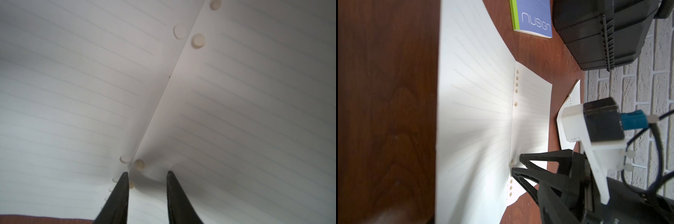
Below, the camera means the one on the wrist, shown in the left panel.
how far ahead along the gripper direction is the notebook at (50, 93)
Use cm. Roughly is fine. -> roughly 2 centimeters
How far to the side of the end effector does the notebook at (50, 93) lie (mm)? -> 69 millimeters left
